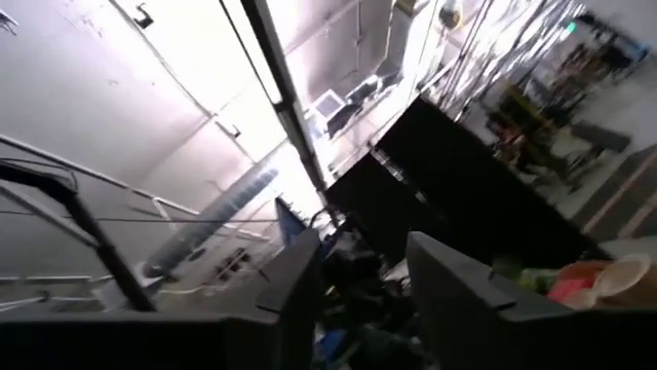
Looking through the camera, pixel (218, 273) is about 4.7 m away.
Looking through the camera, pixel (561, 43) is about 4.8 m away.
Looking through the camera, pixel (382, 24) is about 3.9 m away.
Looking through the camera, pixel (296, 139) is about 2.9 m away.
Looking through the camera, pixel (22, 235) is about 2.4 m away.
